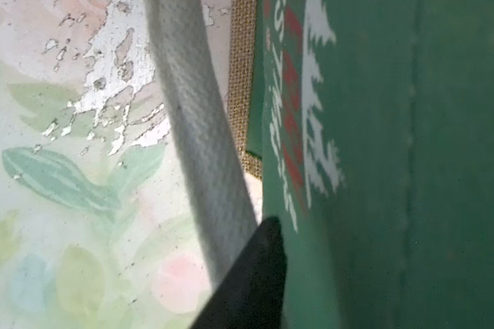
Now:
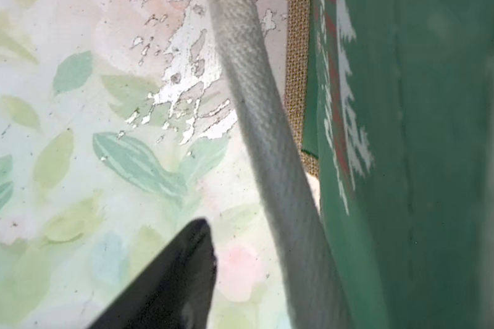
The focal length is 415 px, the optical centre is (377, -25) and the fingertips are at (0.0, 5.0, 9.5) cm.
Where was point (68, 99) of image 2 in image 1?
out of view
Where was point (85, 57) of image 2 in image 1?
out of view
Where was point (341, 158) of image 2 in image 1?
[292, 170]
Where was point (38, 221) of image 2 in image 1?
out of view
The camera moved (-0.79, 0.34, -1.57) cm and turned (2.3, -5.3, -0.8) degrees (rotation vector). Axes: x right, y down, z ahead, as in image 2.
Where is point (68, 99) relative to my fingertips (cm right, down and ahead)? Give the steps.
In image 1: out of view, so can't triangulate
Depth ≈ 23.2 cm
Right of the camera ≈ -17.3 cm
Down from the camera ≈ 6.4 cm
From the fingertips = (right, down, depth) - fingertips = (-17.3, 6.4, 23.2) - (0.0, 5.0, 9.5) = (-17.3, 1.4, 13.7) cm
Would closing now pinch that exact spot? no
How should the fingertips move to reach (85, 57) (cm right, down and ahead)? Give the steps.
In image 1: out of view, so can't triangulate
Depth ≈ 23.0 cm
Right of the camera ≈ -16.2 cm
Down from the camera ≈ 4.2 cm
From the fingertips = (right, down, depth) - fingertips = (-16.2, 4.2, 23.0) - (0.0, 5.0, 9.5) = (-16.2, -0.8, 13.5) cm
Would closing now pinch that exact spot? no
